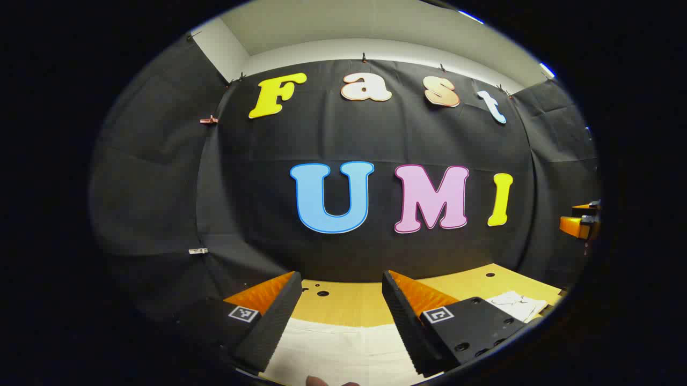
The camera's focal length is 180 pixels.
How far into the scene is point (405, 261), counting from the camera?
60.5 cm
Report the depth value at point (298, 116).
58.6 cm
camera to point (247, 236) distance pls
62.0 cm
More than 30 cm between the camera and point (415, 259)? Yes or no?
Yes
Depth of point (310, 97) from the viewer?
58.2 cm
From this vantage point, how far off is point (265, 150)?
59.6 cm
